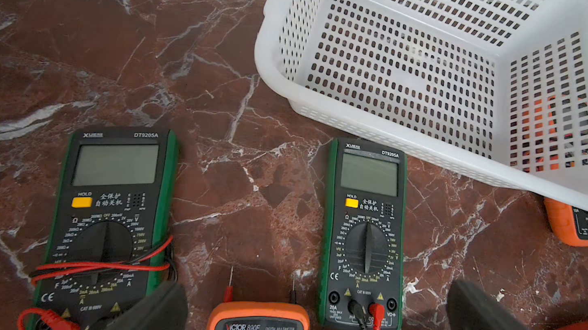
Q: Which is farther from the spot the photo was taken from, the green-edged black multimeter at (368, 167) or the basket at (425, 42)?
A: Between the green-edged black multimeter at (368, 167) and the basket at (425, 42), the object deeper in the scene is the basket.
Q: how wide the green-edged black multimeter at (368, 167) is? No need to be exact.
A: The breadth of the green-edged black multimeter at (368, 167) is about 3 inches.
